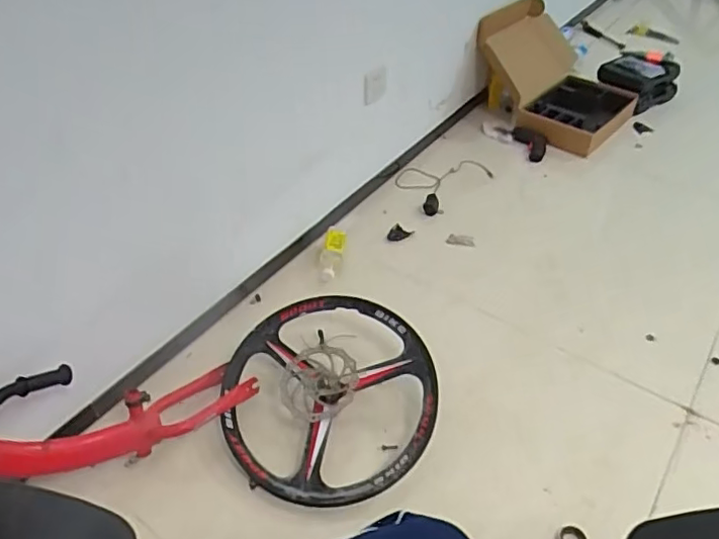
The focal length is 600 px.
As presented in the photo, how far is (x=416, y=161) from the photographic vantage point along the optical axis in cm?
183.6

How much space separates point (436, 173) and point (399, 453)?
3.269ft

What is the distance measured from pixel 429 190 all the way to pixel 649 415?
0.89 meters

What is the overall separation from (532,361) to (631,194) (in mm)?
714

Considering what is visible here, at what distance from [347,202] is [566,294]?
0.63m

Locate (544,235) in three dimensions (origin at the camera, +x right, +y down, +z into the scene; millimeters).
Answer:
(491, -92, 1610)

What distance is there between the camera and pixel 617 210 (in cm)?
167.8

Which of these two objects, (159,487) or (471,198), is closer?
(159,487)

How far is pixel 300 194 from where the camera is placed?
154.7 centimetres

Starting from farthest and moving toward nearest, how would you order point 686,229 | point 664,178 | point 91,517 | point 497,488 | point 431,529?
point 664,178 > point 686,229 > point 497,488 > point 431,529 > point 91,517

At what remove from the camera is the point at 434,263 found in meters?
1.57

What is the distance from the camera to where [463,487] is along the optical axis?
3.591 ft

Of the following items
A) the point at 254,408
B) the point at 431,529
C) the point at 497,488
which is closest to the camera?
the point at 431,529

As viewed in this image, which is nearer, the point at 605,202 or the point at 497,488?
the point at 497,488

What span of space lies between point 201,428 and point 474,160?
119.9 cm

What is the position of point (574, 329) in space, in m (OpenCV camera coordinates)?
(0.473, 0.131, 1.341)

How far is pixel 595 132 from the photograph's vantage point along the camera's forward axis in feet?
6.38

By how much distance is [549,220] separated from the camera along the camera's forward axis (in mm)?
1666

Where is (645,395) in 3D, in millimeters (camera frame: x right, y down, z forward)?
(573, 253, 1232)

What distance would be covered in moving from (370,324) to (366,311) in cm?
2.7

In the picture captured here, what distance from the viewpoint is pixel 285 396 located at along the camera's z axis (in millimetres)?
1144

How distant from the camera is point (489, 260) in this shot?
154.4cm

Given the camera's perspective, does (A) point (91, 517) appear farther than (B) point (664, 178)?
No
